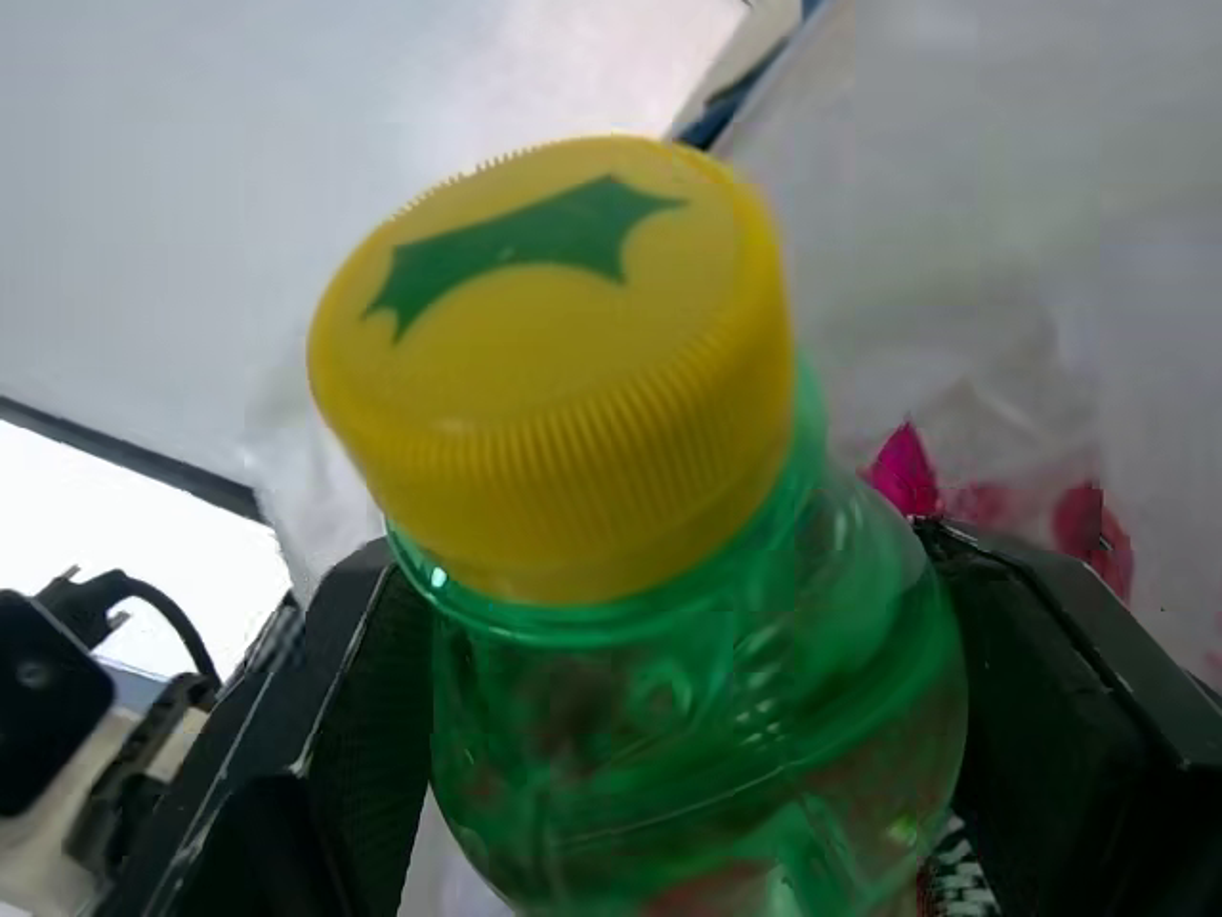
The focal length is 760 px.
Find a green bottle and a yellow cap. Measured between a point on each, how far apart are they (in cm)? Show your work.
Green bottle: at (760, 730), depth ≈ 6.7 cm
Yellow cap: at (554, 348), depth ≈ 5.7 cm
Gap in the image plane ≈ 3.7 cm
Depth gap = 6.7 - 5.7 = 1.0 cm
Straight-line distance = √(gap in the image plane² + depth gap²) = √(3.7² + 1.0²) = 3.8 cm
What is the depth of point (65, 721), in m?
0.18
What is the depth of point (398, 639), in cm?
7.2
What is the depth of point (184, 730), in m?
0.18
